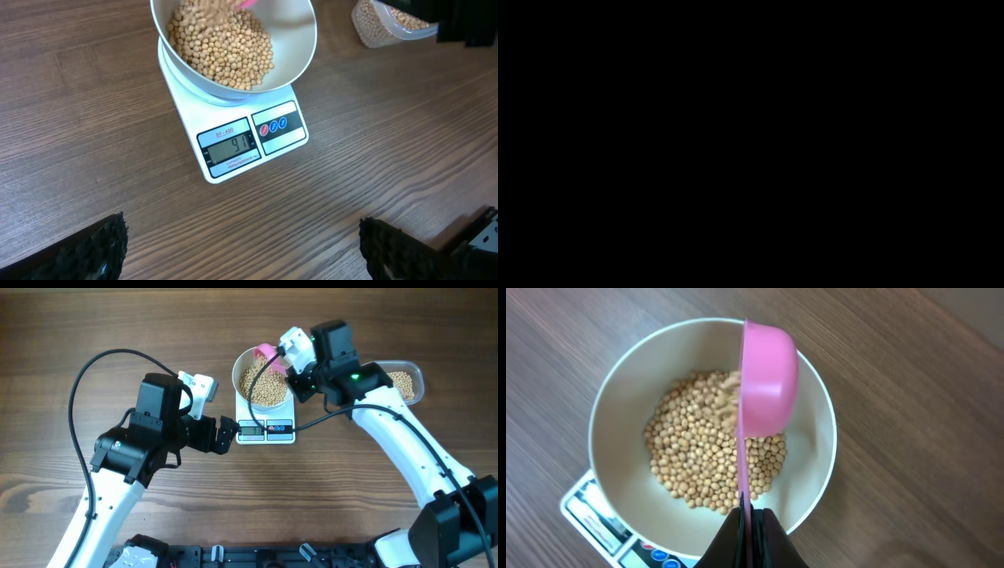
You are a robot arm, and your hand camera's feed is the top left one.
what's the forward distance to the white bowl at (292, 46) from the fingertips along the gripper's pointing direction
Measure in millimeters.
243
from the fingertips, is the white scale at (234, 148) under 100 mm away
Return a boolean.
False
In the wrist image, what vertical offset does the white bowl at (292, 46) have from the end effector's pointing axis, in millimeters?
up 41
